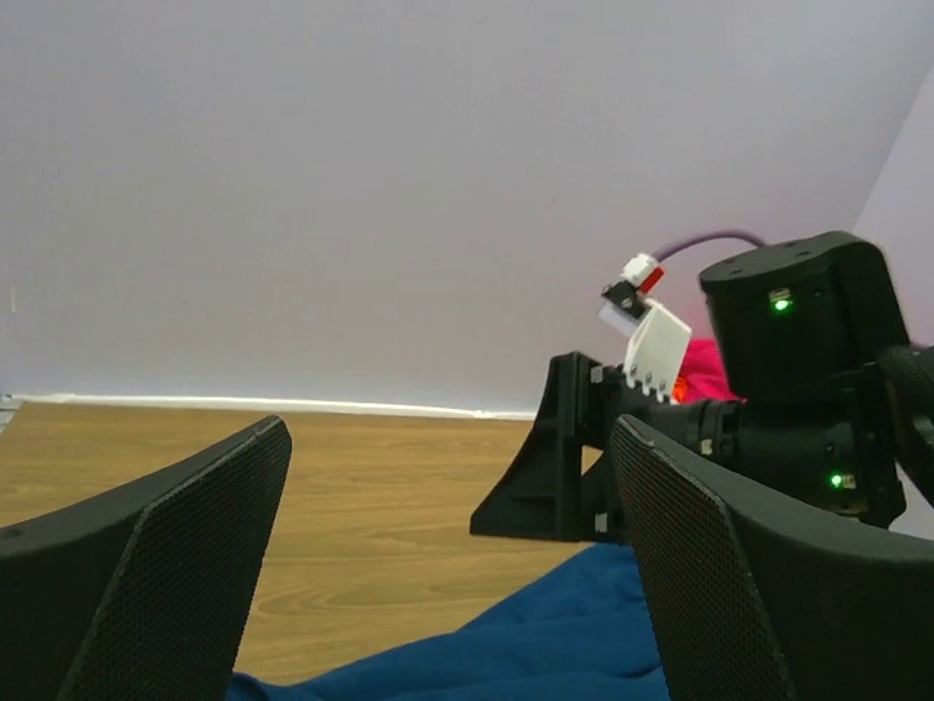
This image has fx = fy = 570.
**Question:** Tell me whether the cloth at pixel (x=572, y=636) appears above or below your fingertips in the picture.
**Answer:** below

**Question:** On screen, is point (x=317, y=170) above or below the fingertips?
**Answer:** above

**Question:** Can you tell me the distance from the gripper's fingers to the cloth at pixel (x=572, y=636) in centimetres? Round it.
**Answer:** 44 centimetres

